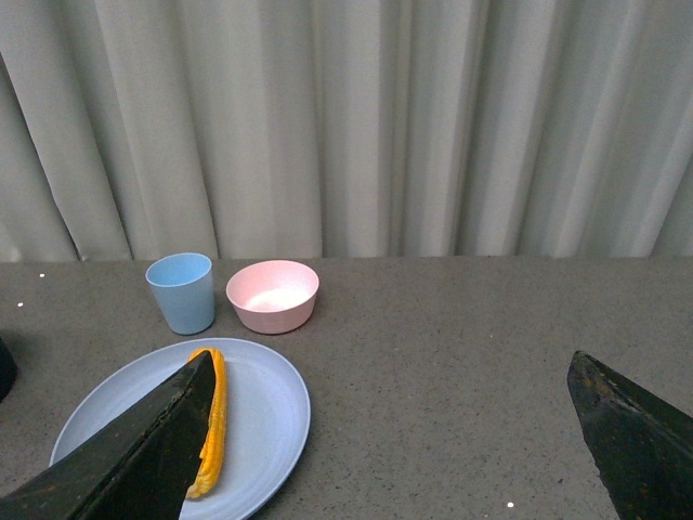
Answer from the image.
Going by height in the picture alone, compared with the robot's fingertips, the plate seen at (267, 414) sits lower.
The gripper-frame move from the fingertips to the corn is 12 cm to the left, 24 cm down and 16 cm forward.
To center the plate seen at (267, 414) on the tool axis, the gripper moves 9 cm to the left and 27 cm down.
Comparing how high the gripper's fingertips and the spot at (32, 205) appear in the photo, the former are lower.
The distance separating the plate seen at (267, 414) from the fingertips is 35 cm.
